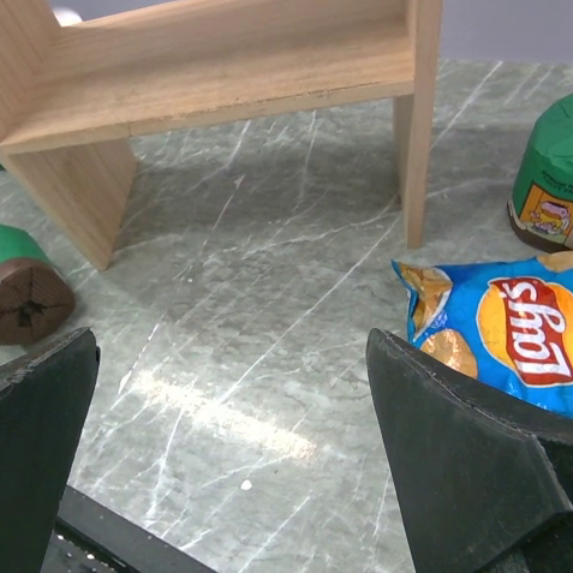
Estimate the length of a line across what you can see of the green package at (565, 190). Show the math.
Actual size ≈ 14.0 cm
Edges: (565, 97), (565, 248)
Size in pixels = 248 - 97 = 151 px
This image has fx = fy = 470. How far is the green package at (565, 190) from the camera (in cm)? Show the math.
Depth = focal length · actual size / size in pixels = 470 · 14.0 / 151 = 43.6 cm
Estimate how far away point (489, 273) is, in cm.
43.7
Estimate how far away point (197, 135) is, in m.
0.717
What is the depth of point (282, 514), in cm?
40.9
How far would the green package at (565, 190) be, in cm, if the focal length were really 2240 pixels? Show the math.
Depth = focal length · actual size / size in pixels = 2240 · 14.0 / 151 = 207.7 cm
